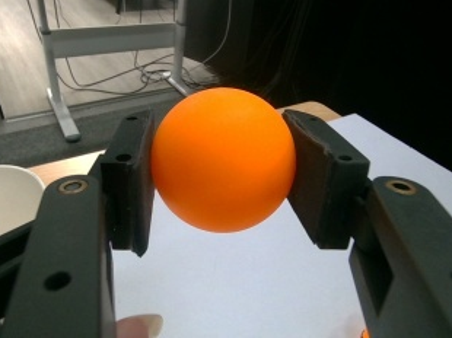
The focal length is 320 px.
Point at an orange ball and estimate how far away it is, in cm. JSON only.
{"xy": [222, 149], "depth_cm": 9.1}
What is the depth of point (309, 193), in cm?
9.3
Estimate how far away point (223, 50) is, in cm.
198.9
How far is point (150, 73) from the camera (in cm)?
228.9
